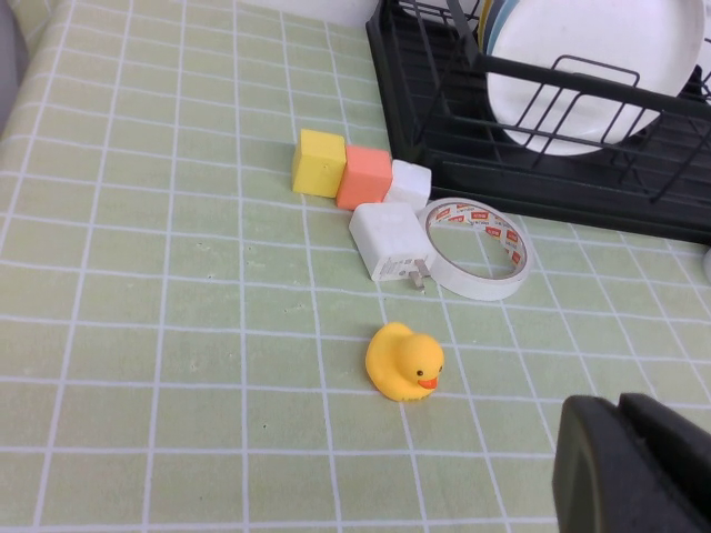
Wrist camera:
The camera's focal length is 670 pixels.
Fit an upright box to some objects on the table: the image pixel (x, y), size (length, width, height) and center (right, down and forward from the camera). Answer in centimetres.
1. yellow rubber duck: [404, 364], [5.1, 3.2, 3.7], [2.6, 5.8, 40.6] cm
2. small white cube: [389, 239], [5.4, 4.6, 2.7], [2.4, -1.6, 48.5] cm

